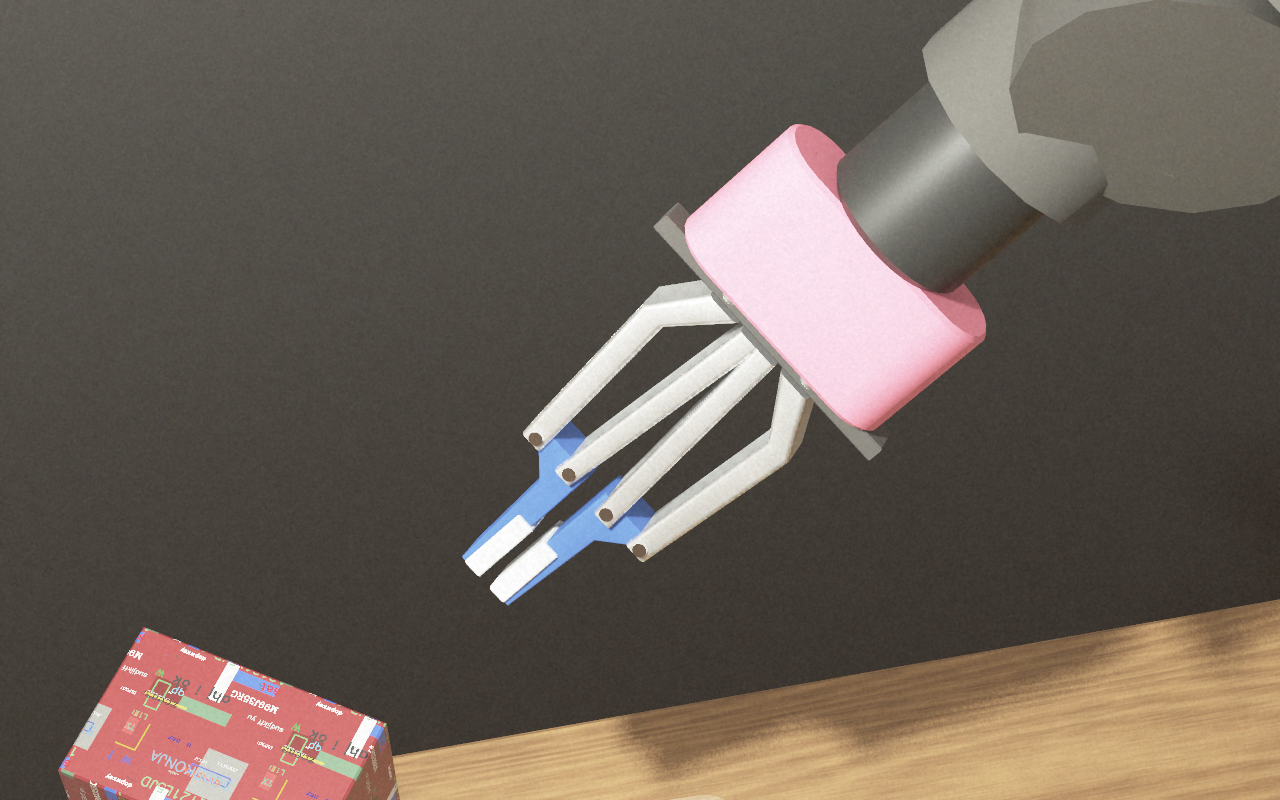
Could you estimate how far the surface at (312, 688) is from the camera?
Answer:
1.79 m.
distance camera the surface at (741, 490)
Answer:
0.98 m.
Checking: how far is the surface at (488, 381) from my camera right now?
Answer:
1.57 m.
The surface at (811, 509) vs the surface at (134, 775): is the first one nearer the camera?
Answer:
No.
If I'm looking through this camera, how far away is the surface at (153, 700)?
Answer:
1.08 m.
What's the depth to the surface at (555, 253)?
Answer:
1.49 m.
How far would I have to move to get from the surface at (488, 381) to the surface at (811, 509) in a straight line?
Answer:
0.24 m.
